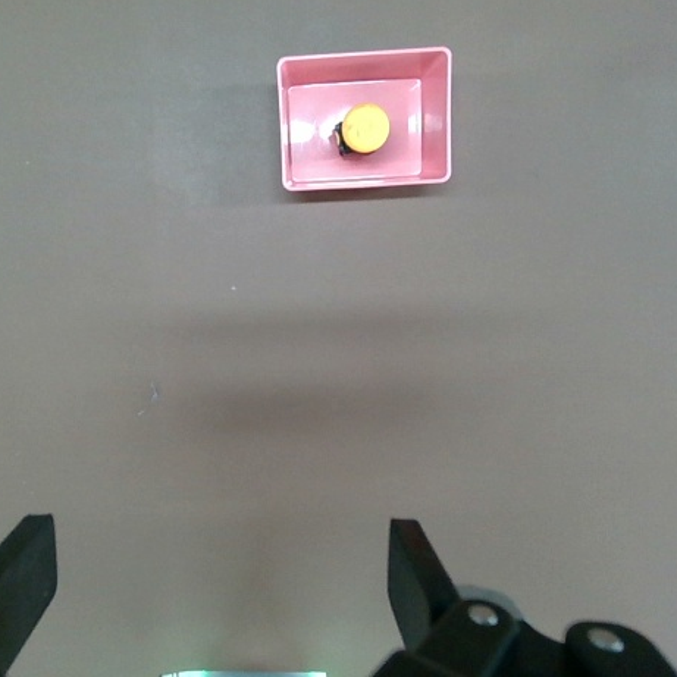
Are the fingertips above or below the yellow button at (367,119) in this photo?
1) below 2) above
1
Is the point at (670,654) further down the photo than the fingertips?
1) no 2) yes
2
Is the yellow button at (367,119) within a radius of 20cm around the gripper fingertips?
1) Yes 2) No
2
